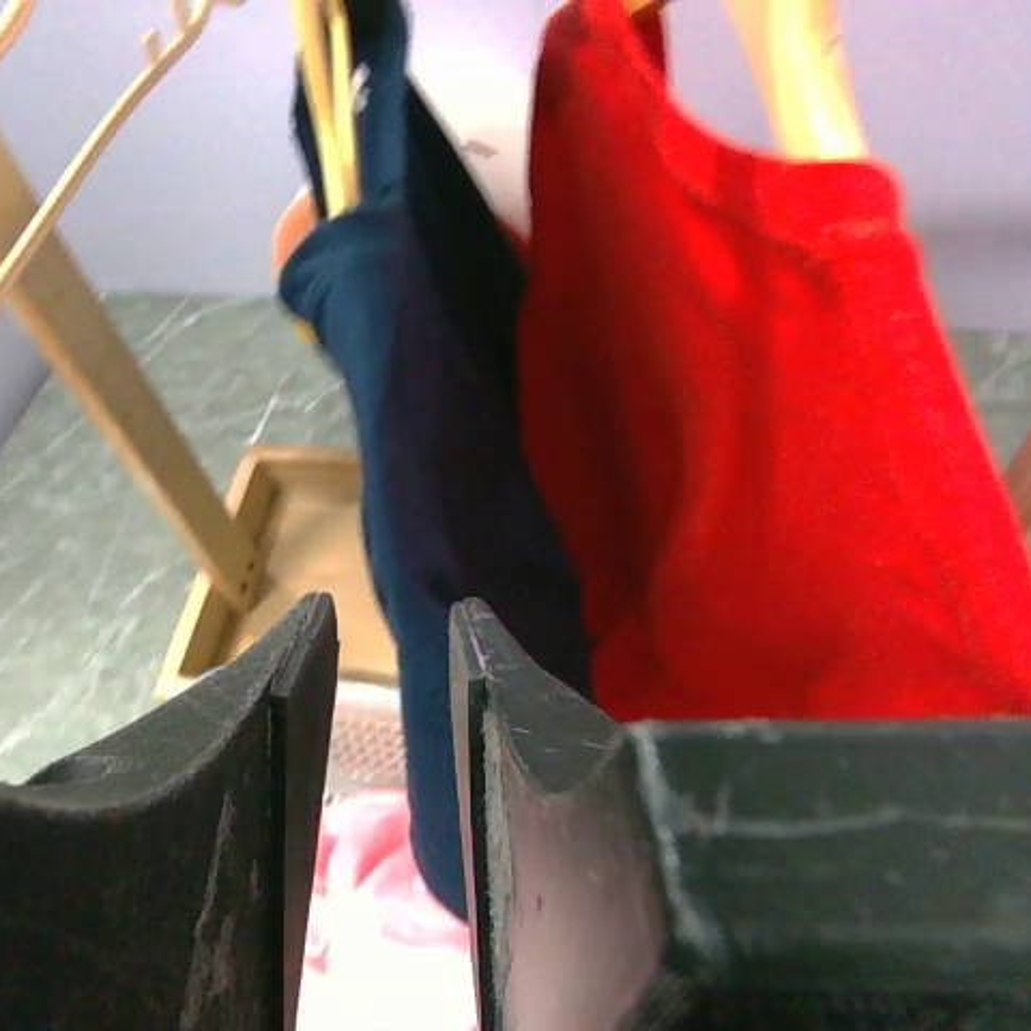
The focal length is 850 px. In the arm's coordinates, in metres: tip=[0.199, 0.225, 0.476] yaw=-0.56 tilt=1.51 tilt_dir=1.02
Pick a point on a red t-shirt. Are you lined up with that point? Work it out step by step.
Red t-shirt: at (759, 456)
Going straight down, the gripper lands at: (572, 966)
Offset right in the image ≈ 0.101 m
Offset up in the image ≈ 0.120 m
Image right, in the arm's axes = (cos(yaw), sin(yaw)) = (cos(-0.56), sin(-0.56)) = (0.847, -0.531)
Image up, in the arm's axes = (-sin(yaw), cos(yaw)) = (0.531, 0.847)
Move = offset right × image right + offset up × image up = 0.101 × (0.847, -0.531) + 0.120 × (0.531, 0.847) = (0.149, 0.048) m
New position = tip + move = (0.199, 0.225) + (0.149, 0.048) = (0.348, 0.273) m
Length of the move = √(0.149² + 0.048²) = 0.157 m
Lined up (within 0.02 m)? 0.157 ≥ 0.02, so no
